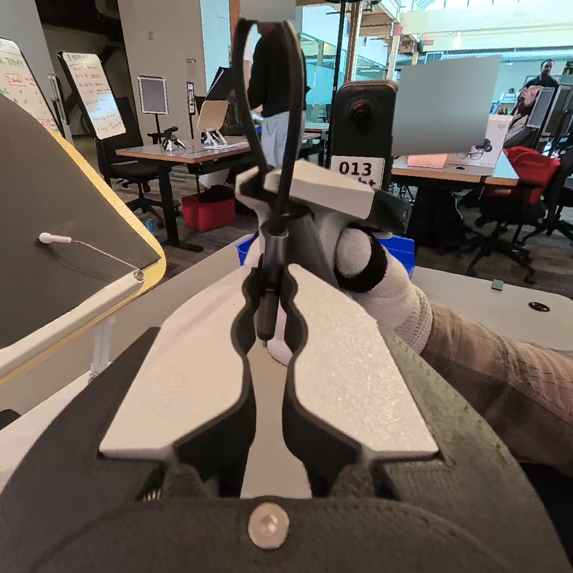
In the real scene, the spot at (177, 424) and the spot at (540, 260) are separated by 332 centimetres, point to point.
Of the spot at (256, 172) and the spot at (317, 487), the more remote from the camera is the spot at (317, 487).
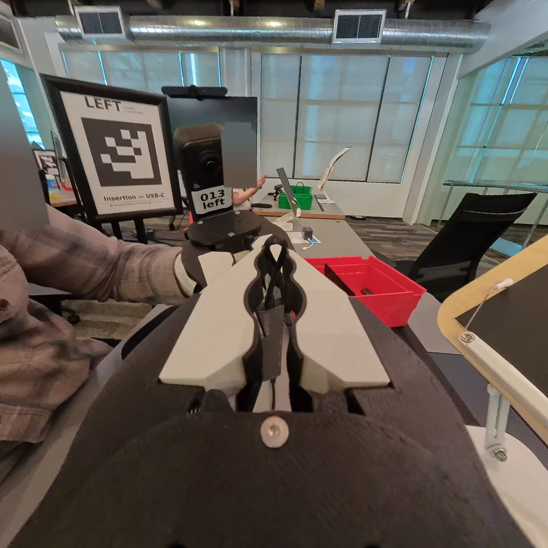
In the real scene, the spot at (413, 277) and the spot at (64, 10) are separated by 624 centimetres, point to point.
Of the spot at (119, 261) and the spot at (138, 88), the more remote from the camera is the spot at (138, 88).
